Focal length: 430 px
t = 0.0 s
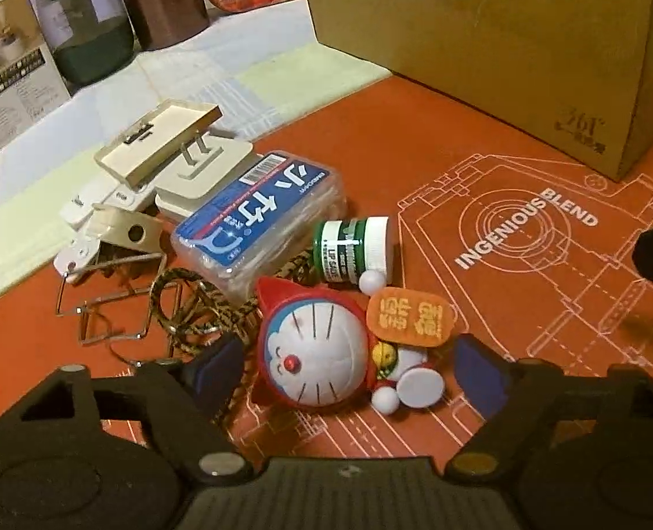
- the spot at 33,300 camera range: 25 cm.
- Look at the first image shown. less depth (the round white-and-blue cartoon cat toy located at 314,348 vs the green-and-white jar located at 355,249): The round white-and-blue cartoon cat toy.
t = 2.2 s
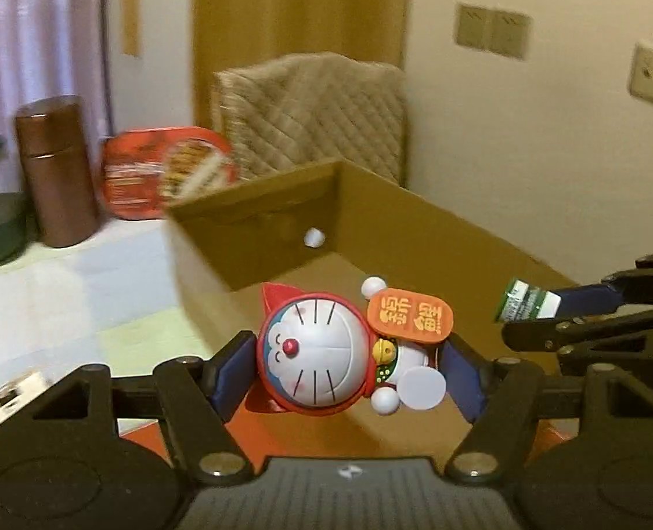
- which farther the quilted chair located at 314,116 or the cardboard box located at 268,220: The quilted chair.
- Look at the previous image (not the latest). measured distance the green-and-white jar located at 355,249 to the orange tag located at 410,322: 5 cm.
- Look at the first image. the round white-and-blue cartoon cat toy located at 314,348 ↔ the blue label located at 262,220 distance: 8 cm.
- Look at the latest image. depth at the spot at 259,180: 43 cm.
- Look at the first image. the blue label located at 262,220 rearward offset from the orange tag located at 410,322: 6 cm.
